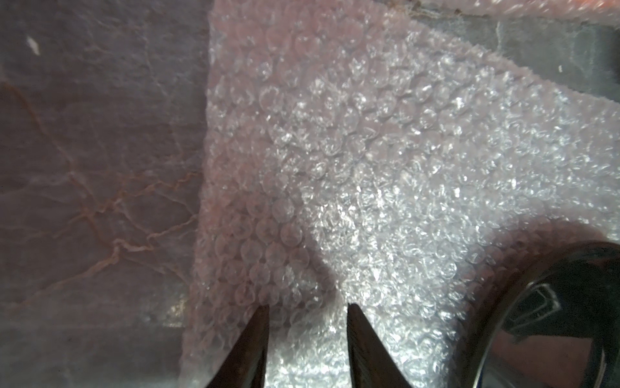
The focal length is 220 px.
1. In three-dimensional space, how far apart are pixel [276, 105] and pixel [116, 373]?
124 mm.
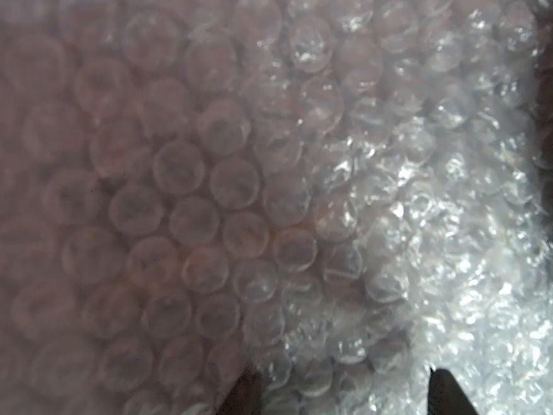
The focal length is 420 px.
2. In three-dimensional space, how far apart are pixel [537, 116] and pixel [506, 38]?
20 mm.
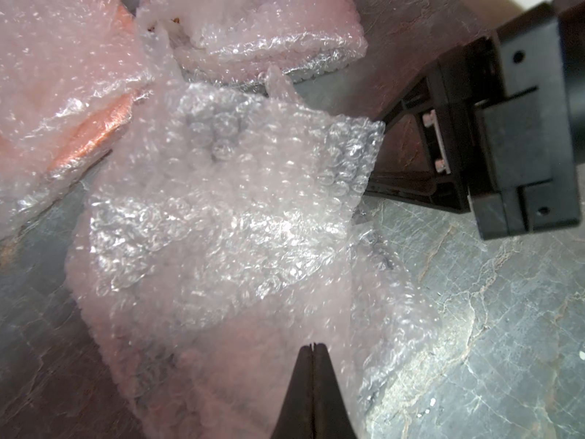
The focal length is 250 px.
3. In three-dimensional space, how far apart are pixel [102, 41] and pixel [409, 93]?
200 mm.
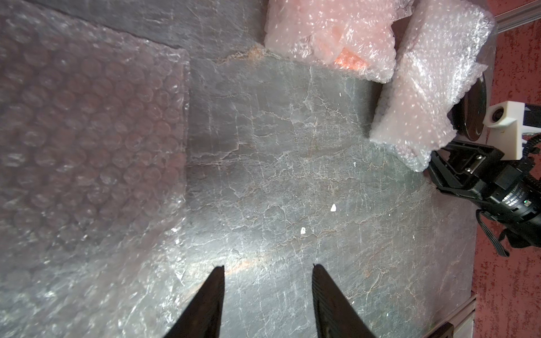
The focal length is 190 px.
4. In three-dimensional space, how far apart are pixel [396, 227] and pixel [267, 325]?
237 mm.
